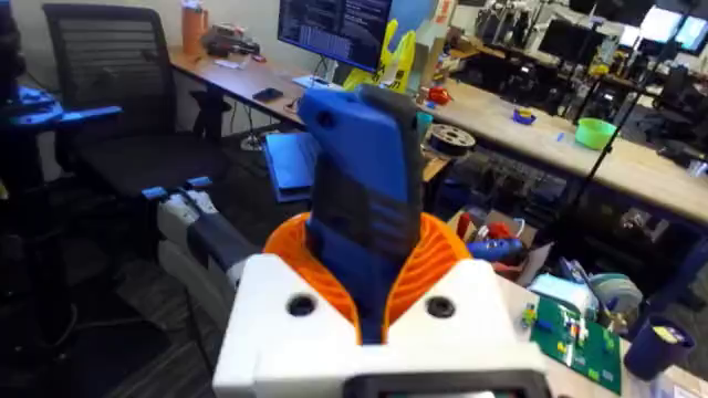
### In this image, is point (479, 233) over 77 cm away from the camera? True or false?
True.

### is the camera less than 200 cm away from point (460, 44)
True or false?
False.

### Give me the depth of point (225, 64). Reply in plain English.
209 cm from the camera.

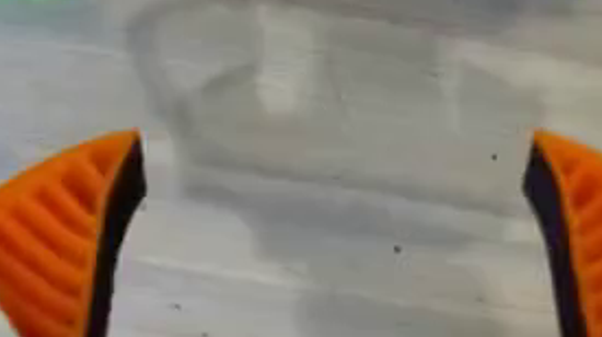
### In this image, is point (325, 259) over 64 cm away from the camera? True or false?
False.

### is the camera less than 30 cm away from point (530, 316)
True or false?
False.

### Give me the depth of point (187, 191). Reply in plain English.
42 cm from the camera.

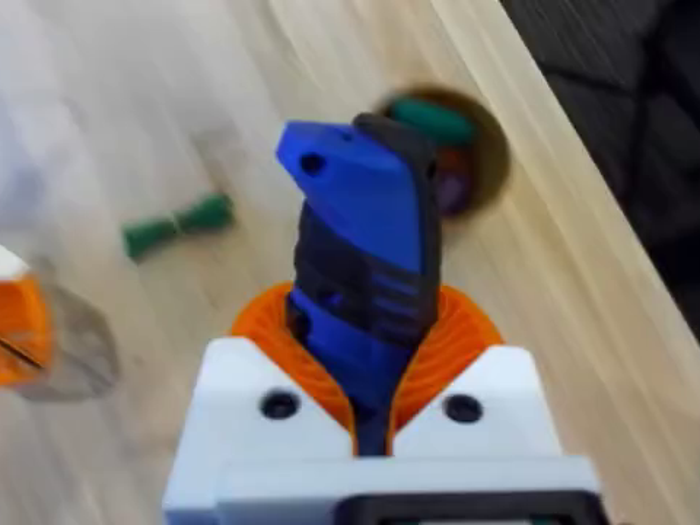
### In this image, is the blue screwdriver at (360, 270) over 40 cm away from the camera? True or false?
False.

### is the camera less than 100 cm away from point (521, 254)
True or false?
True.

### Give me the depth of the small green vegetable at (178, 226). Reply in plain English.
48 cm from the camera.

